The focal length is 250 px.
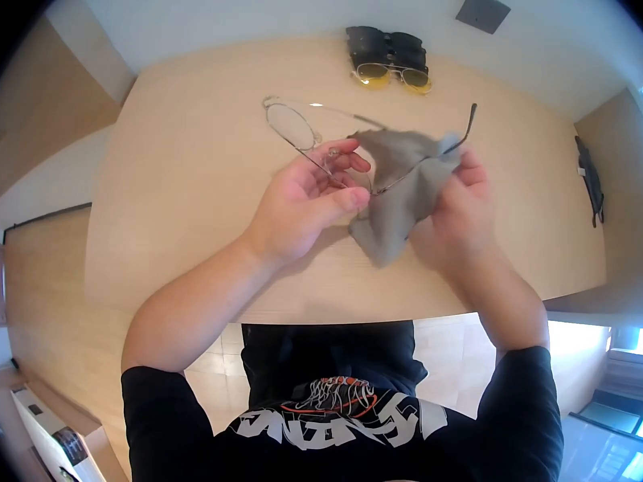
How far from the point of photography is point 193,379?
855mm

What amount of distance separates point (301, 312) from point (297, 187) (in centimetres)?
14.8

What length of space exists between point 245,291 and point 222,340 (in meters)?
0.93

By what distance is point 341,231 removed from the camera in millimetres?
297

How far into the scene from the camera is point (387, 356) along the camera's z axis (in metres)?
0.48

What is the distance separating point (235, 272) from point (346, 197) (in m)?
0.12

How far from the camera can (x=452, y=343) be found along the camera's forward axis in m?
1.02

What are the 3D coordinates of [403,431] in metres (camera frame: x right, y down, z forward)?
(0.094, 0.221, 0.213)

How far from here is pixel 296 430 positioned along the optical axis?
22.6 centimetres

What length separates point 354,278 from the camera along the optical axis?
289 mm

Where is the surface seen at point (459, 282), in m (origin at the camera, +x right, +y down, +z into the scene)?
(0.168, 0.049, 0.265)

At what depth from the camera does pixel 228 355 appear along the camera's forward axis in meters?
0.99

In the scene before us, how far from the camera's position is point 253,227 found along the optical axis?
21.7 centimetres

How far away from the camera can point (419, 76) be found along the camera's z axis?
1.286 ft

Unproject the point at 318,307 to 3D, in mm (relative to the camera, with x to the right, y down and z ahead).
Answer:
(-4, 78, 284)
